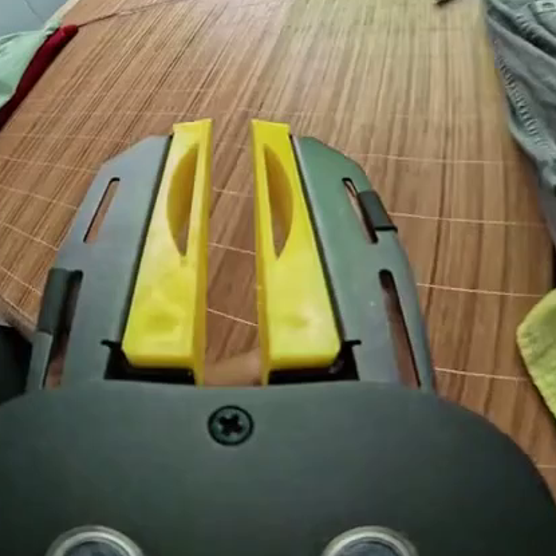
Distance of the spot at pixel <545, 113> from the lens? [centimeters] 29.3 cm.
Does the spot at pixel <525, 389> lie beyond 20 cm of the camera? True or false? True.
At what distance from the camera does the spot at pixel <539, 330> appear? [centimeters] 28.0 cm.
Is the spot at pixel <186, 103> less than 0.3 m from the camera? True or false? False.
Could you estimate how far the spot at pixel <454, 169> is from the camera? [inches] 14.0 in.
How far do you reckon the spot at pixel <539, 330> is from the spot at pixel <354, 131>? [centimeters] 28.2 cm.
